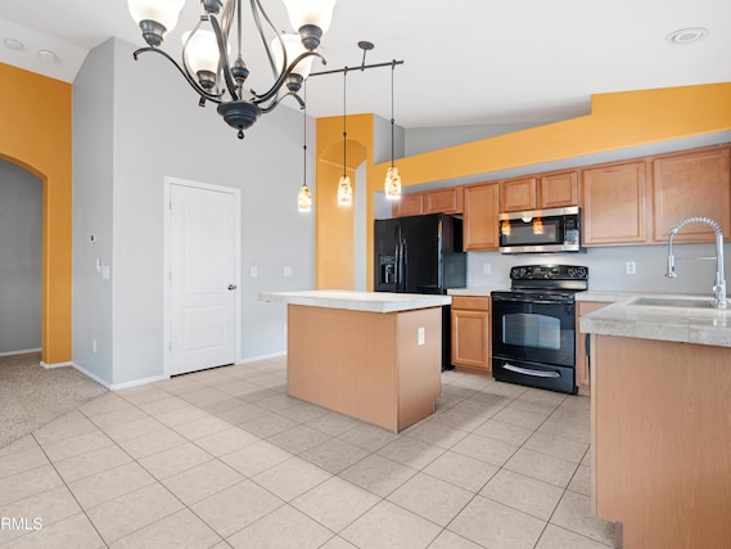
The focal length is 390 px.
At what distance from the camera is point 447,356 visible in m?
4.43

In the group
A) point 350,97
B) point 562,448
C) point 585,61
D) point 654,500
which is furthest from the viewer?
point 350,97

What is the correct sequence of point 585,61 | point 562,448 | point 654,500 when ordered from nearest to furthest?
1. point 654,500
2. point 562,448
3. point 585,61

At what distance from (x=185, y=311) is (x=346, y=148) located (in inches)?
121

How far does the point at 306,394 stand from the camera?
3317 millimetres

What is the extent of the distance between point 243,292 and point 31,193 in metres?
3.47

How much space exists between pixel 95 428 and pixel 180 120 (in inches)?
119

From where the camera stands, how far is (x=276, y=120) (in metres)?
4.99

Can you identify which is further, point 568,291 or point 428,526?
point 568,291

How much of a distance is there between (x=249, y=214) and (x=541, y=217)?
3.27 meters

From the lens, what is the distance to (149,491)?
1.97 m

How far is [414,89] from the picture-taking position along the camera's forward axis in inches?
160

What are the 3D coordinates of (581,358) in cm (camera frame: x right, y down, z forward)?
(191, 74, 349)

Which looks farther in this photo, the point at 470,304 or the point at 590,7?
the point at 470,304

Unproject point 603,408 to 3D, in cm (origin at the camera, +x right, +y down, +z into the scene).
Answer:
(97, 54, 160)

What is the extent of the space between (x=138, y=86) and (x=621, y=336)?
175 inches

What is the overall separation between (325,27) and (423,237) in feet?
9.59

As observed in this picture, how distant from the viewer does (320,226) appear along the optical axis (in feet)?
18.1

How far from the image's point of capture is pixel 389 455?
2364mm

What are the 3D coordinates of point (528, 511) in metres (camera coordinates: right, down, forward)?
(0.76, 1.10, 1.83)

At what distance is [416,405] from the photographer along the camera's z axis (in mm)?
2884

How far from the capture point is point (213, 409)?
3164 mm

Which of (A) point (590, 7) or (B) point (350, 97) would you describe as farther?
(B) point (350, 97)
